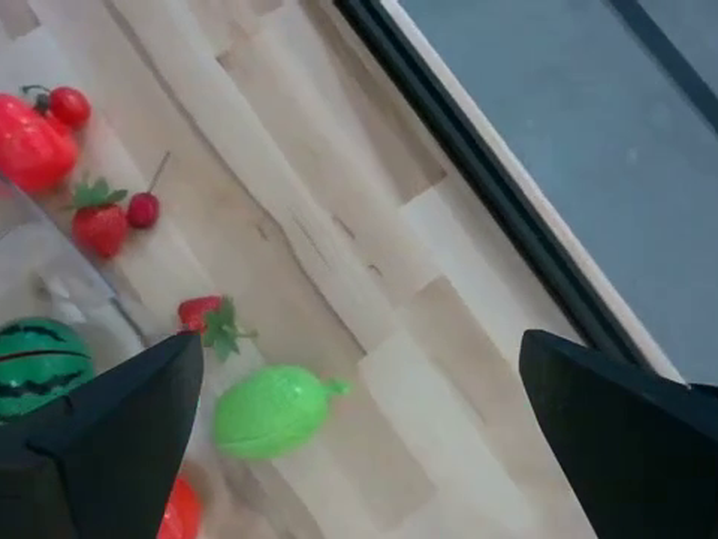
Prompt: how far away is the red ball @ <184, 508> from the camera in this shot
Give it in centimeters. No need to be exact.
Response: 26 centimeters

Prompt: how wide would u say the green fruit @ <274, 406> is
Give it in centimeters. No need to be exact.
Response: 5 centimeters

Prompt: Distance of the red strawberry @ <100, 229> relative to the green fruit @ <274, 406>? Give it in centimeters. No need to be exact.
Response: 15 centimeters

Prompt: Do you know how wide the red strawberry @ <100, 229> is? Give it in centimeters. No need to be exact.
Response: 3 centimeters

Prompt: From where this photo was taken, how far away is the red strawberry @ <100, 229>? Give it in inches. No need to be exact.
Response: 12 inches

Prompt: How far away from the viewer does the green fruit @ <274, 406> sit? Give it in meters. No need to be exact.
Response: 0.27 meters

